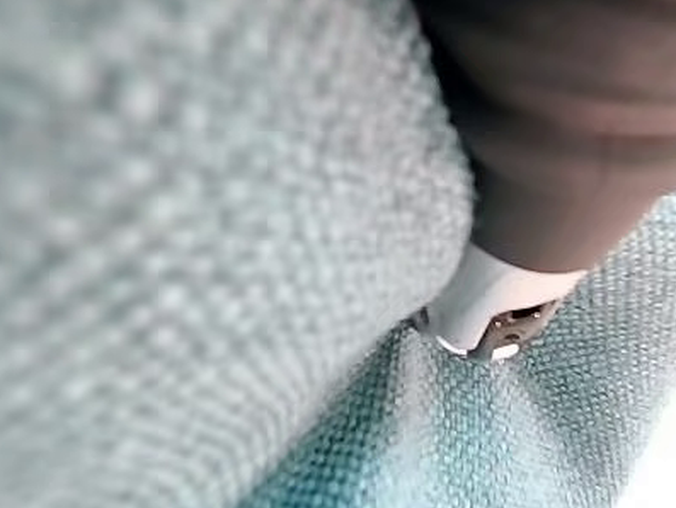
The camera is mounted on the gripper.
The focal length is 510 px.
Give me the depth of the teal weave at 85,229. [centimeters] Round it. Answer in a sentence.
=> The teal weave at 85,229 appears at a camera distance of 5 cm.
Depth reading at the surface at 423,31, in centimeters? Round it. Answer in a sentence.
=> The range from the camera to the surface at 423,31 is 6 cm.
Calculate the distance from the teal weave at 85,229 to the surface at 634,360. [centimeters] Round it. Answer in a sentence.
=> Between the teal weave at 85,229 and the surface at 634,360, the distance is 11 cm.
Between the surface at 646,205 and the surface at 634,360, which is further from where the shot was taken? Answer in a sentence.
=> Of the surface at 634,360 and the surface at 646,205, the camera is farther from the surface at 634,360.
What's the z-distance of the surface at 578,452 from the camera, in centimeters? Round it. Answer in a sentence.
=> In this image, the depth of the surface at 578,452 is roughly 11 cm.
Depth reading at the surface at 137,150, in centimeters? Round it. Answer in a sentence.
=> From the lens, the surface at 137,150 is about 5 cm away.
